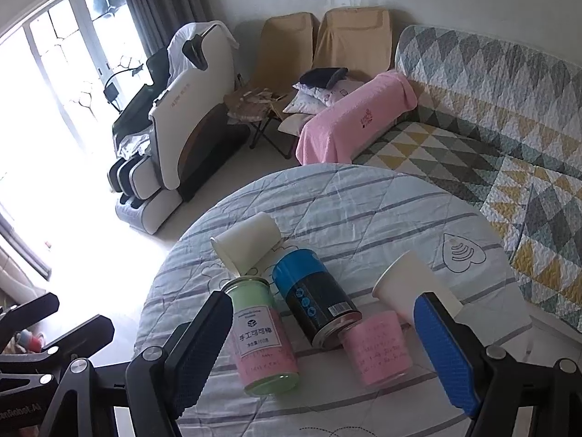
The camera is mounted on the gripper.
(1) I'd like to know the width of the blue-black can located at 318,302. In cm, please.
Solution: 6.0 centimeters
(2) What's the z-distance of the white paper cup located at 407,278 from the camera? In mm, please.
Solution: 284 millimeters
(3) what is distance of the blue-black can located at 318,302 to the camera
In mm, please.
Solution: 290 millimeters
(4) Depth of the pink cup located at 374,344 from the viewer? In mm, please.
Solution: 253 millimeters
